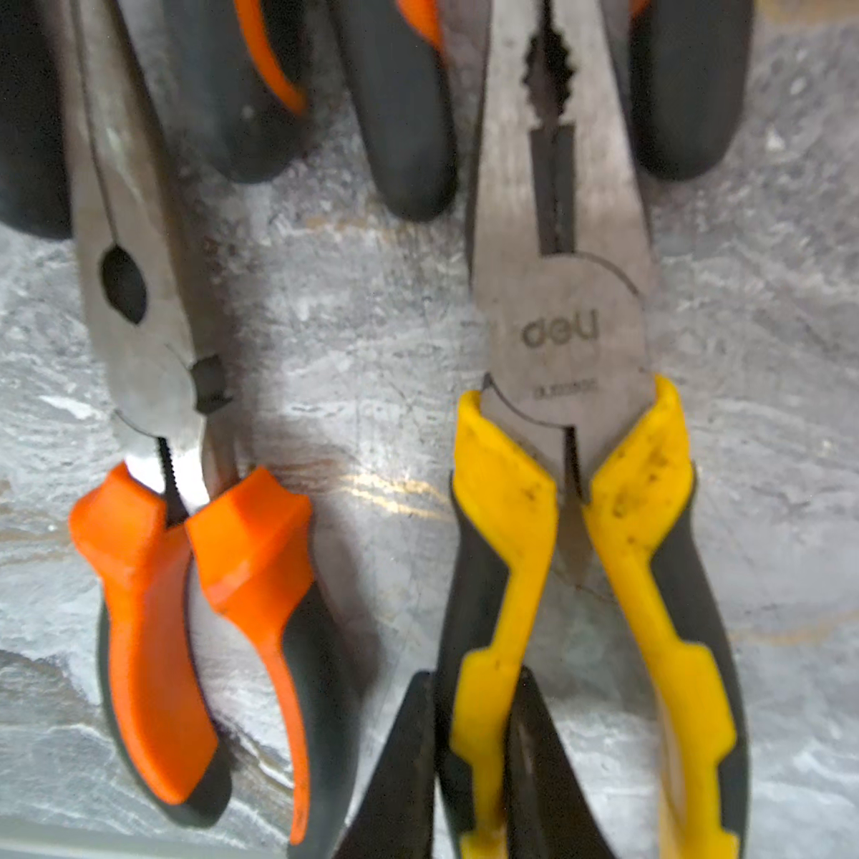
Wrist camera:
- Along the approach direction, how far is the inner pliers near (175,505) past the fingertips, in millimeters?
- It's 9 mm.
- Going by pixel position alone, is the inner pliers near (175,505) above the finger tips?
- Yes.
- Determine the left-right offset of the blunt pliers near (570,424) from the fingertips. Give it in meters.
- From here, 0.013 m right.
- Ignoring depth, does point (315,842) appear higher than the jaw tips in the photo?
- No.
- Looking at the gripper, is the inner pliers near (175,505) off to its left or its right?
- Should be left.
